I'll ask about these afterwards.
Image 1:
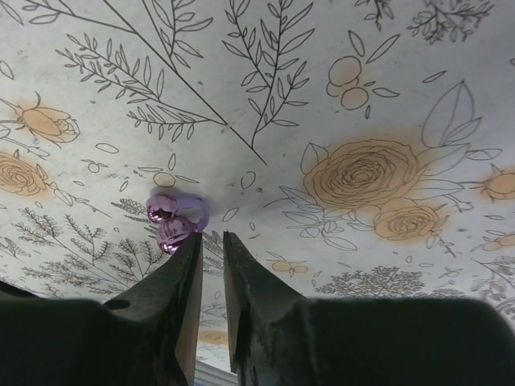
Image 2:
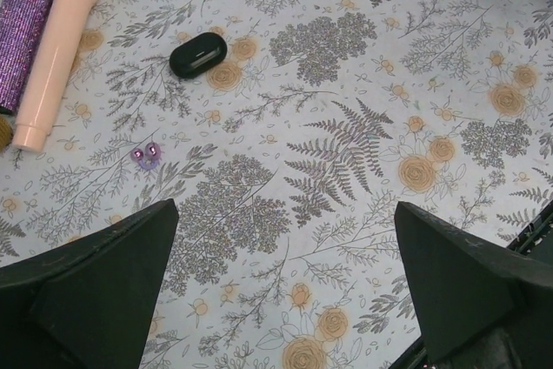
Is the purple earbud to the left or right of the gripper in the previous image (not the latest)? left
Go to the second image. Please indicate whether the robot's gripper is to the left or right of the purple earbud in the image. right
